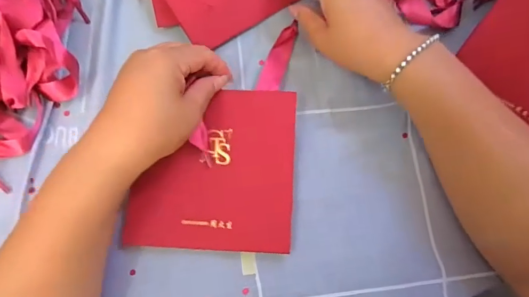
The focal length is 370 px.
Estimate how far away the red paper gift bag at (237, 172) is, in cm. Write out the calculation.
Endpoints: (132, 185), (293, 185)
Actual span ~ 13.9 cm
Span in pixels = 293 - 132 = 161 px
Distance = focal length * actual span / span in pixels = 370 * 13.9 / 161 = 31.9 cm
